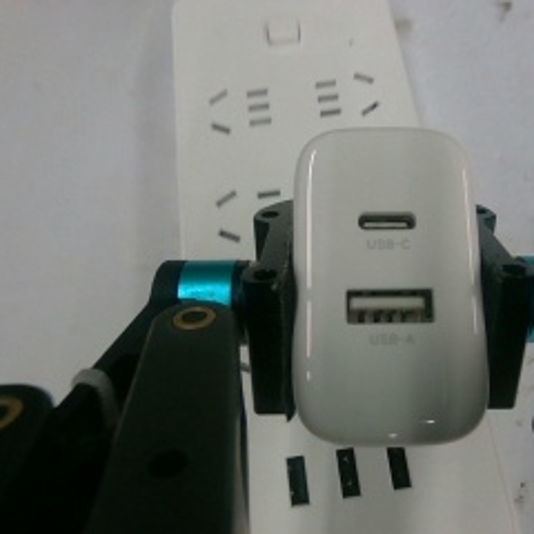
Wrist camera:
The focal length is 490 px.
If a function returns true when its first argument is farther from the camera, does `check(the white charger at (388, 337), the power strip at (290, 72))` return true?
a: no
b: yes

a

Which side of the power strip at (290, 72) is the midpoint between the white charger at (388, 337) and the power strip at (290, 72), left or right?
a: left
b: right

b

For a grab at the centre of this view, which way would the grab be too far relative to the white charger at (388, 337), right or left?
a: left
b: right

a

With y measured downward from the top of the image, whose center has the higher y number, the power strip at (290, 72) or the white charger at (388, 337)?
a: the power strip
b: the white charger

b

